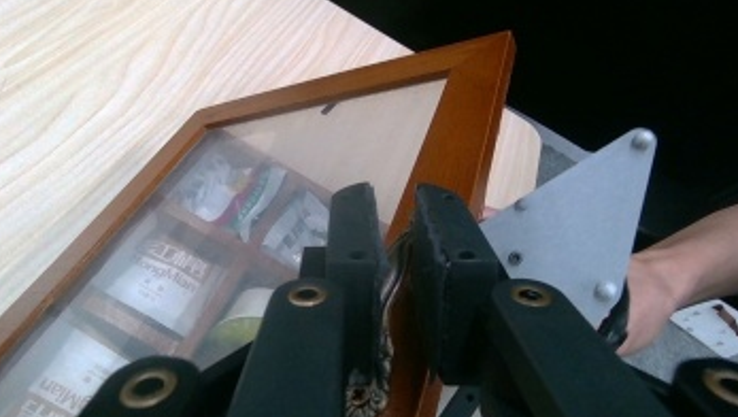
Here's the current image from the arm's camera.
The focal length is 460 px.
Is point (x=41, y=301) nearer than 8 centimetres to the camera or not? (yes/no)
no

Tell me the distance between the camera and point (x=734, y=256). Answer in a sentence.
I'd say 29.9 centimetres.

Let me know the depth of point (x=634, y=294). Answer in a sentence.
That's 25.0 centimetres.

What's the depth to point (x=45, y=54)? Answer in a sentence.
I'd say 32.5 centimetres.

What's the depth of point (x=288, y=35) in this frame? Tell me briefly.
About 45.0 centimetres.

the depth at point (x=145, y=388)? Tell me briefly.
Roughly 6.0 centimetres.

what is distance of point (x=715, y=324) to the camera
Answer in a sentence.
It's about 148.4 centimetres away.

